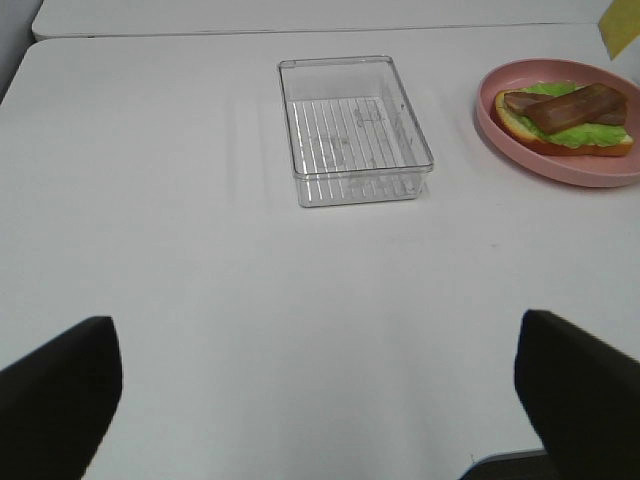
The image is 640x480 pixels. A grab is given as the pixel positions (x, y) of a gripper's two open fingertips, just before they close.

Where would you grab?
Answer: [[383, 127], [423, 124]]

